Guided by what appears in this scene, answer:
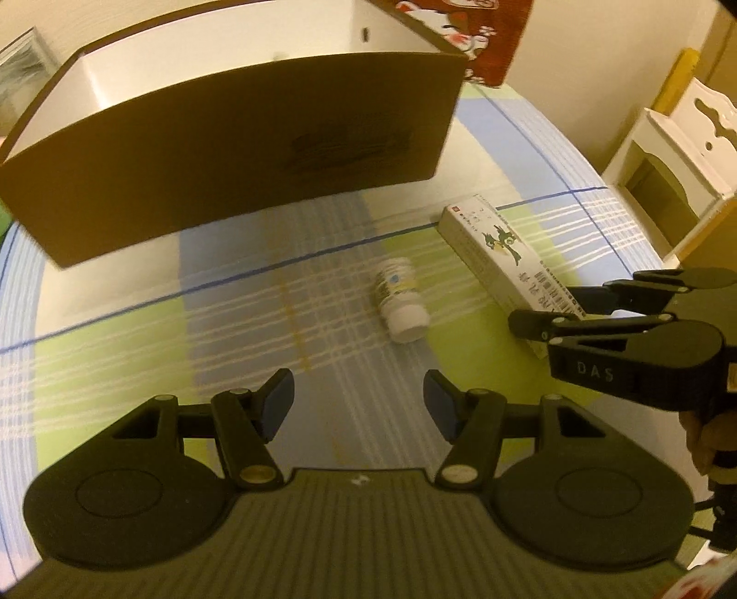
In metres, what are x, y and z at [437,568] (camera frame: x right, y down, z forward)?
(0.011, 0.040, 0.037)

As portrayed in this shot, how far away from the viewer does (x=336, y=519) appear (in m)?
0.049

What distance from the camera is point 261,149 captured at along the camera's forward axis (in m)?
0.201

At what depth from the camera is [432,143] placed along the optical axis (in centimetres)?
24.4

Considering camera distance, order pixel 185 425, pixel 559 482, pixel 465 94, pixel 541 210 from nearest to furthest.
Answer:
pixel 559 482, pixel 185 425, pixel 541 210, pixel 465 94

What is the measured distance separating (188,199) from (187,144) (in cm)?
4.8

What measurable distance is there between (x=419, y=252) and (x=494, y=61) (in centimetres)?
32.8

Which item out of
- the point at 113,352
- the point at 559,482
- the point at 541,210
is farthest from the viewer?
the point at 541,210

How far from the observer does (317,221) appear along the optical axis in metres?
0.251

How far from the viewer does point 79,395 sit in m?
0.169

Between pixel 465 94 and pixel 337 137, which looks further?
pixel 465 94

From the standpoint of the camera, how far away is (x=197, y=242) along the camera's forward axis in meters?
0.234

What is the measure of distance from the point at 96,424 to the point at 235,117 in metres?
0.211

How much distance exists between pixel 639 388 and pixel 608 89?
119.3 cm

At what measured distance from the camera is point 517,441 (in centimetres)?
17.5

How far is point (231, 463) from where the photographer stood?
6.2 centimetres

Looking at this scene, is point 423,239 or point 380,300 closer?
point 380,300

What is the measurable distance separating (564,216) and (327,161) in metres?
0.223

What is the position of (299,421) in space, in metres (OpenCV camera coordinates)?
(-0.034, 0.072, 0.181)

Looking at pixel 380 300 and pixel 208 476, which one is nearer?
pixel 208 476

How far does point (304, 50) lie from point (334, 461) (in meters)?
0.434

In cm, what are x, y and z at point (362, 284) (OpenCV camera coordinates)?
(0.2, -0.6, 22.9)

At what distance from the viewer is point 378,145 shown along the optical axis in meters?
0.231
